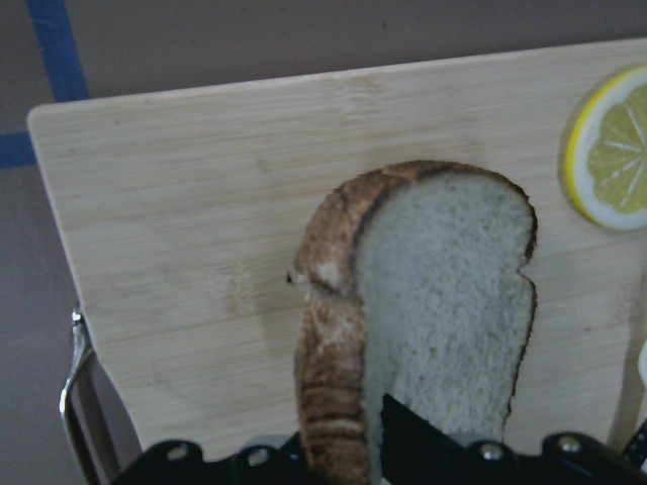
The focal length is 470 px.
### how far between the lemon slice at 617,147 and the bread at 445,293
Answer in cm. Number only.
8.3

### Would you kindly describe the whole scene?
A piece of bread with a brown crust rests on a light wooden board, with a lemon slice near the right edge. Dark gripper fingers reach in from the bottom around the bread. The board sits on a grey surface with blue tape at the upper left, and a metal handle is visible at the lower left.

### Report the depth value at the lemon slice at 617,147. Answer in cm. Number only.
16.4

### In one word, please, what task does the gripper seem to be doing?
Grasping

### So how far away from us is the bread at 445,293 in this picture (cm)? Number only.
15.0

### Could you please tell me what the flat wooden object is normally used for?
It is normally used as a surface for cutting and preparing food.

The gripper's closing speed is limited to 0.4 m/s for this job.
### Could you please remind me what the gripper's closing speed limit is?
0.4 m/s

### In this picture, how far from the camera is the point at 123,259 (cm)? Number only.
14.4

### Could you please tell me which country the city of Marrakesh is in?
Morocco

